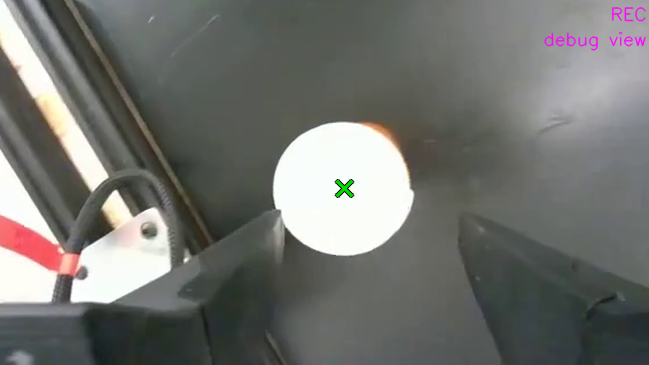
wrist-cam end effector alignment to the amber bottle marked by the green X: Left by 0.8 centimeters and up by 0.7 centimeters.
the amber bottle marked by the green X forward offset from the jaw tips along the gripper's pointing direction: 1.3 centimeters.
